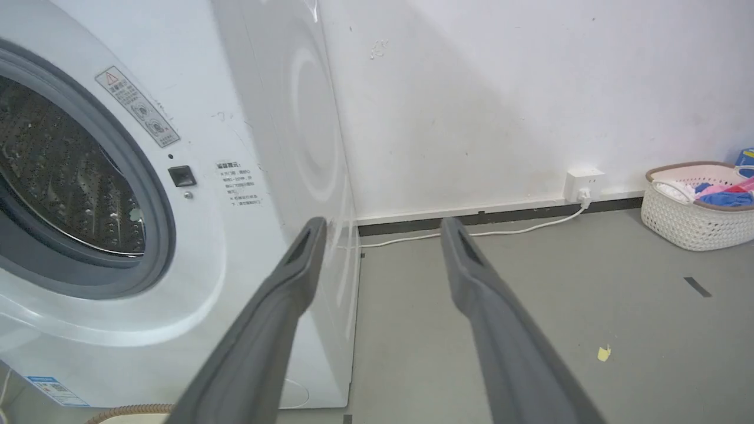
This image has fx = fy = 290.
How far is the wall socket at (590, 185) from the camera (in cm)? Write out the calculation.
Real size: about 11.4 cm
Opposite edges: (565, 185), (604, 185)
Size in pixels = 604 - 565 = 39 px
Depth = focal length * real size / size in pixels = 290 * 11.4 / 39 = 84.8 cm
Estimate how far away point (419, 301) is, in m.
0.724
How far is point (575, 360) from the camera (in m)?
0.546
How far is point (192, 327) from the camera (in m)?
0.393
